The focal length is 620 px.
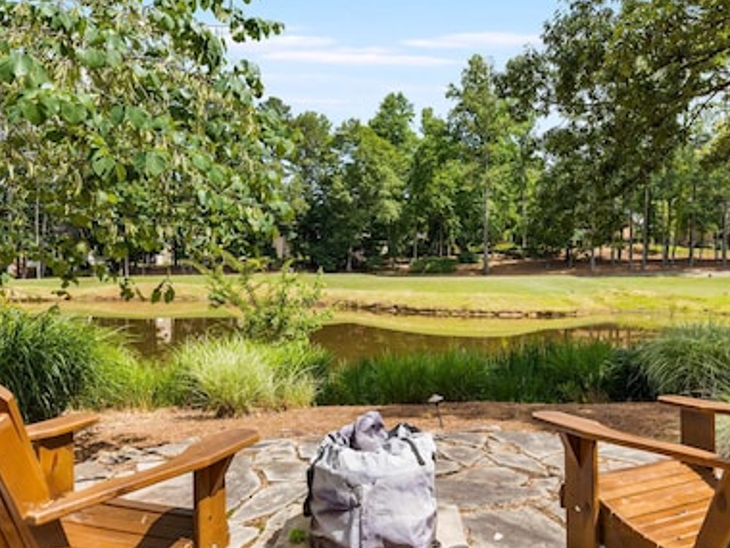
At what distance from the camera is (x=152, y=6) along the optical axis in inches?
102

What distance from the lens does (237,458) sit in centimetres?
401

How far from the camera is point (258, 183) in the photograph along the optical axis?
122 inches

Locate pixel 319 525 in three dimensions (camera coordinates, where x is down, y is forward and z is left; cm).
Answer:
(100, 249, 17)

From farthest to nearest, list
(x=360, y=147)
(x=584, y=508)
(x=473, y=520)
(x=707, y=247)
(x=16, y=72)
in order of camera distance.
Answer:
(x=707, y=247) → (x=360, y=147) → (x=473, y=520) → (x=584, y=508) → (x=16, y=72)

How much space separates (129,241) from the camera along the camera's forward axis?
12.4 ft

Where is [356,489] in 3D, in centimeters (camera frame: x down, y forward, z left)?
(82, 238, 3)

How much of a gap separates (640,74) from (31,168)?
6334 millimetres

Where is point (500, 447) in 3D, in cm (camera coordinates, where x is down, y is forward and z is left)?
(118, 418, -93)

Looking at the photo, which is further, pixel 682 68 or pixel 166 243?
pixel 682 68

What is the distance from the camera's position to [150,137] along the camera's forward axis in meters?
2.61

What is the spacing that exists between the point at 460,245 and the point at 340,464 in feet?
138

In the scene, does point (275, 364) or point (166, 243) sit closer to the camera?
point (166, 243)

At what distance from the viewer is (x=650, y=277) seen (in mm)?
28211

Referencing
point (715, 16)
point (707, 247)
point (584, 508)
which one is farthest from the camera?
point (707, 247)

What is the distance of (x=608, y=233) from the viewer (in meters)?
8.82

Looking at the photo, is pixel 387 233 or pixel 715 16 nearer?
pixel 715 16

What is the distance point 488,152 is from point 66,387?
2859 centimetres

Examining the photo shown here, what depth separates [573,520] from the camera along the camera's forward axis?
2281 mm

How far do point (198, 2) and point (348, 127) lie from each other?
38239 mm

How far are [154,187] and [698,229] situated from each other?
42678 millimetres

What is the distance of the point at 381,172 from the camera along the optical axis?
35.5 metres

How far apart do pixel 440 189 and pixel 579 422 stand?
110ft
